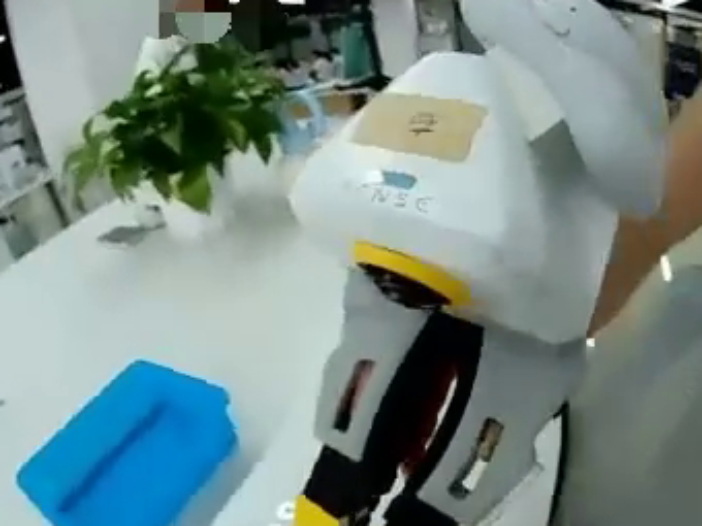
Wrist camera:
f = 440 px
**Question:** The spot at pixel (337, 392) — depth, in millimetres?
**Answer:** 144mm.

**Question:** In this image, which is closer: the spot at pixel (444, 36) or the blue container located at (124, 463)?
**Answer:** The blue container located at (124, 463).

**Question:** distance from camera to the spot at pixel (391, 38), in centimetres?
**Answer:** 607.3cm.

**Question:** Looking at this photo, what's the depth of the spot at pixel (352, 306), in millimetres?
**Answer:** 149mm.

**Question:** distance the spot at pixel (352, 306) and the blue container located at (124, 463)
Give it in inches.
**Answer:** 11.8in.

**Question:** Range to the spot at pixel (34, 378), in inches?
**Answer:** 17.2in.

